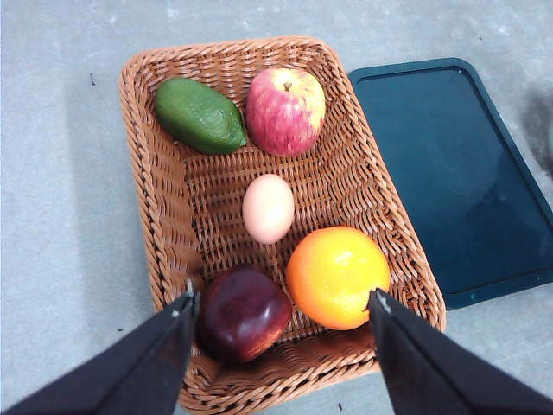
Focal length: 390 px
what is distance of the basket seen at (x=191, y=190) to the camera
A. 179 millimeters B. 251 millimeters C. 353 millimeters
C
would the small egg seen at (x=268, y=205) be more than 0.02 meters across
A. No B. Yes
B
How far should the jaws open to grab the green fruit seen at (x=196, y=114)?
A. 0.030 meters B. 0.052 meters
B
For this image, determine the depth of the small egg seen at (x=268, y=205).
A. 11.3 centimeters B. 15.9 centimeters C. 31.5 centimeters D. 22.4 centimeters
C
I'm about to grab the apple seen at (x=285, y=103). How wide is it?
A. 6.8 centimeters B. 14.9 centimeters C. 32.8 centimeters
A
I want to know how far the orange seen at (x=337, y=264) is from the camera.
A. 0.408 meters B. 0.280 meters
B
